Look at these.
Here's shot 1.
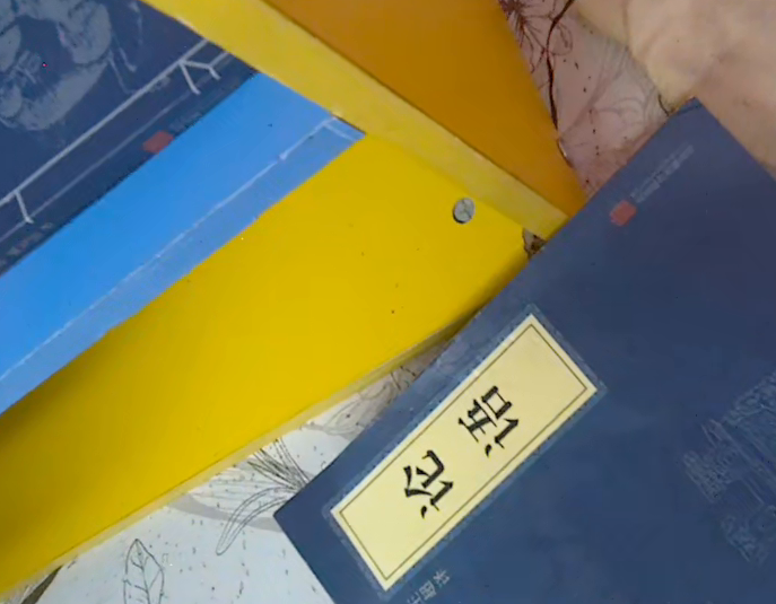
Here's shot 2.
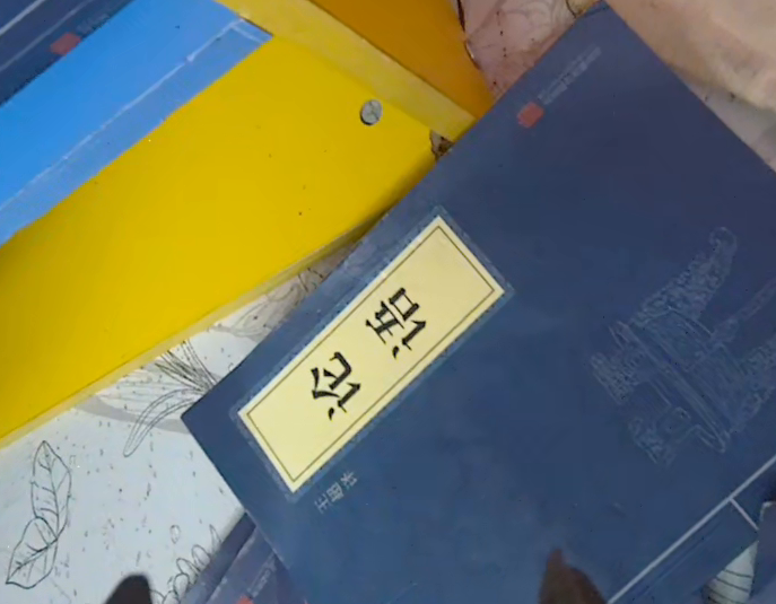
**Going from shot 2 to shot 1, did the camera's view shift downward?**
No.

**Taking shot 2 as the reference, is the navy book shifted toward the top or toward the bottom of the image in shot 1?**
Toward the bottom.

